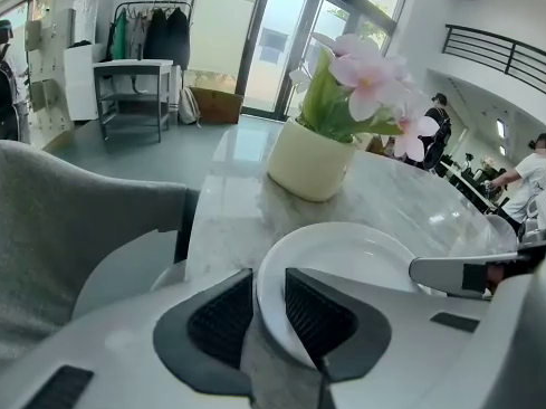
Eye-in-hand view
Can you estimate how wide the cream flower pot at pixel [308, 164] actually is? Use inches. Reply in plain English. The cream flower pot at pixel [308, 164] has a width of 3.5 inches.
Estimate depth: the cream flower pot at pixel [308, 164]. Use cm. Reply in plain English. The cream flower pot at pixel [308, 164] lies at roughly 18.0 centimeters from the camera.
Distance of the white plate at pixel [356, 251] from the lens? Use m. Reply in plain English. The camera sees the white plate at pixel [356, 251] at a depth of 0.132 meters.
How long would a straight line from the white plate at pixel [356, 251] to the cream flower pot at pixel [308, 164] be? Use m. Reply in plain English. The distance separating the white plate at pixel [356, 251] and the cream flower pot at pixel [308, 164] is roughly 0.100 meters.
